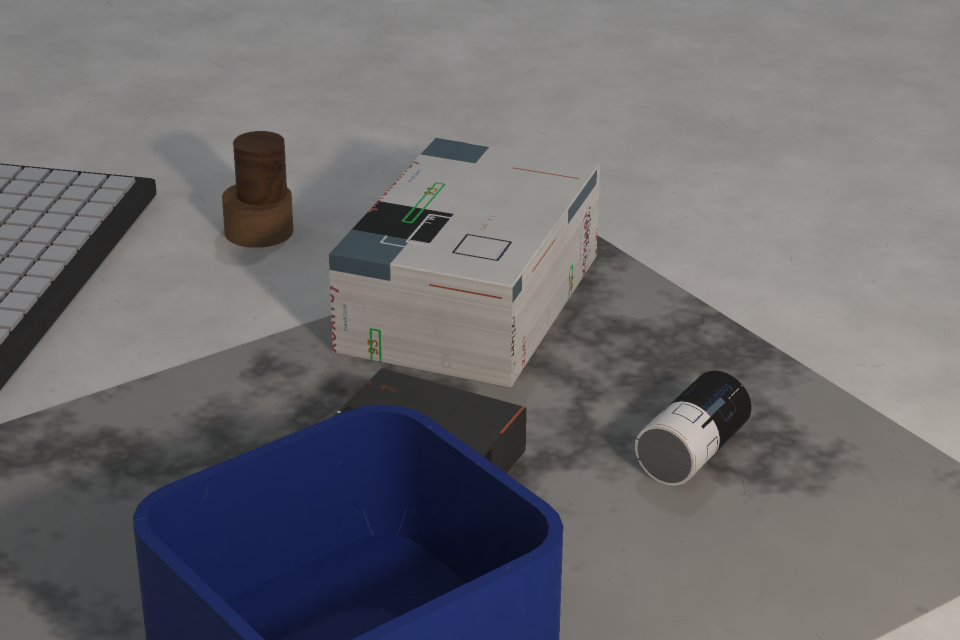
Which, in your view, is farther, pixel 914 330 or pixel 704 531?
pixel 914 330

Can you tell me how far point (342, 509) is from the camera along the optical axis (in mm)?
839

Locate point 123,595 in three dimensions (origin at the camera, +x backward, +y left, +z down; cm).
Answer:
(-82.3, 15.9, 12.3)

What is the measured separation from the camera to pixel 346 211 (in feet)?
3.777

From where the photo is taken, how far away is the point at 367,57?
1368mm

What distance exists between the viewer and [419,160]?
106.9 cm

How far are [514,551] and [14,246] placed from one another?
43.3 cm

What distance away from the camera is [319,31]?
1.412 meters

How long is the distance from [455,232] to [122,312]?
0.200 meters

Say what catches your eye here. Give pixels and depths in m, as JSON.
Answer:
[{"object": "cylinder", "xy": [260, 167], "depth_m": 1.091}, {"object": "box", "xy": [465, 261], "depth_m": 0.964}]

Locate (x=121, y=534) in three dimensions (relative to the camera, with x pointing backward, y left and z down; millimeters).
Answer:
(-862, 168, 100)

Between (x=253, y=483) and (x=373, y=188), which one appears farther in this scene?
(x=373, y=188)

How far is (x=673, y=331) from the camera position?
3.362 ft

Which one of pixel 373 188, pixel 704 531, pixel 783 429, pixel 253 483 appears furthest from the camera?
pixel 373 188

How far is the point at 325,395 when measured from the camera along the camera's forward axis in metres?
0.966

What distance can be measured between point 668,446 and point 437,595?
0.142m

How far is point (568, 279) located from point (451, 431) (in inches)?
7.31

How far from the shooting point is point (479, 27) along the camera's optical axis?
4.662 feet
